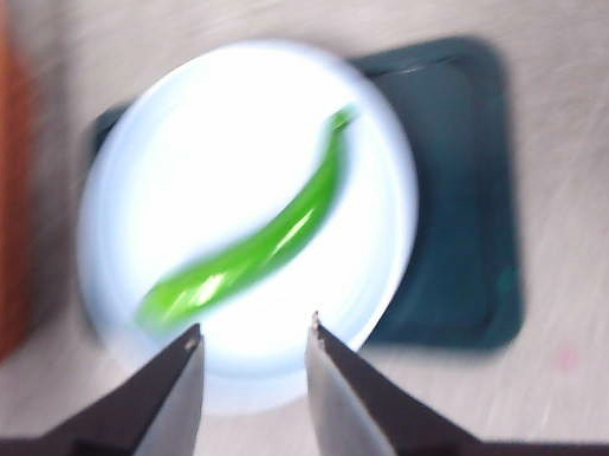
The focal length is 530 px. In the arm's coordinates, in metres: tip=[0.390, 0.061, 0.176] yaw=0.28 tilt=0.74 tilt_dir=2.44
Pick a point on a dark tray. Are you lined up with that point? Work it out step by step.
Dark tray: at (455, 300)
Where the gripper would land if lowered vertically: (394, 349)
Gap right in the image ≈ 0.032 m
Gap up in the image ≈ 0.023 m
Image right, in the arm's axes = (cos(yaw), sin(yaw)) = (cos(0.28), sin(0.28)) = (0.961, 0.276)
Image up, in the arm's axes = (-sin(yaw), cos(yaw)) = (-0.276, 0.961)
Move = gap right × image right + gap up × image up = 0.032 × (0.961, 0.276) + 0.023 × (-0.276, 0.961) = (0.024, 0.031) m
Goal = tip + move = (0.390, 0.061) + (0.024, 0.031) = (0.414, 0.092) m
Length of the move = √(0.024² + 0.031²) = 0.039 m
Lined up (within 0.02 m)? 0.039 ≥ 0.02, so no
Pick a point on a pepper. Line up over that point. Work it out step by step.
Pepper: at (216, 277)
Where the gripper would land if lowered vertically: (394, 349)
Gap right in the image ≈ -0.084 m
Gap up in the image ≈ 0.037 m
Image right, in the arm's axes = (cos(yaw), sin(yaw)) = (cos(0.28), sin(0.28)) = (0.961, 0.276)
Image up, in the arm's axes = (-sin(yaw), cos(yaw)) = (-0.276, 0.961)
Move = gap right × image right + gap up × image up = -0.084 × (0.961, 0.276) + 0.037 × (-0.276, 0.961) = (-0.091, 0.012) m
Goal = tip + move = (0.390, 0.061) + (-0.091, 0.012) = (0.299, 0.073) m
Length of the move = √((-0.091)² + 0.012²) = 0.092 m
Lined up already (within 0.02 m)? 0.092 ≥ 0.02, so no
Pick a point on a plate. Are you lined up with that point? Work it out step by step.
Plate: at (219, 144)
Where the gripper would land if lowered vertically: (394, 349)
Gap right in the image ≈ -0.095 m
Gap up in the image ≈ 0.121 m
Image right, in the arm's axes = (cos(yaw), sin(yaw)) = (cos(0.28), sin(0.28)) = (0.961, 0.276)
Image up, in the arm's axes = (-sin(yaw), cos(yaw)) = (-0.276, 0.961)
Move = gap right × image right + gap up × image up = -0.095 × (0.961, 0.276) + 0.121 × (-0.276, 0.961) = (-0.125, 0.090) m
Goal = tip + move = (0.390, 0.061) + (-0.125, 0.090) = (0.265, 0.151) m
Length of the move = √((-0.125)² + 0.090²) = 0.154 m
Lined up (within 0.02 m)? 0.154 ≥ 0.02, so no
